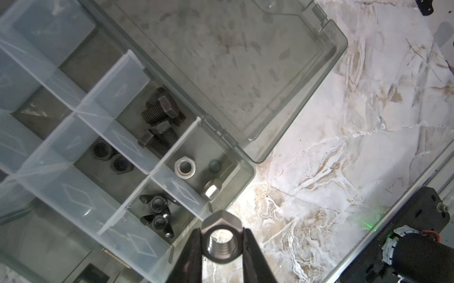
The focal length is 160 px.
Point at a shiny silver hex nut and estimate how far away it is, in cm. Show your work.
Location: (221, 252)
Edges: (202, 236), (242, 236)
Size in pixels = 242 − 202 = 40 px
Actual size ≈ 2.3 cm
Distance = focal length × actual size / size in pixels = 160 × 2.3 / 40 = 9.2 cm
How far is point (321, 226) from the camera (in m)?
0.229
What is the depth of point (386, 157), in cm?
24.0
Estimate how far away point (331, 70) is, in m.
0.220
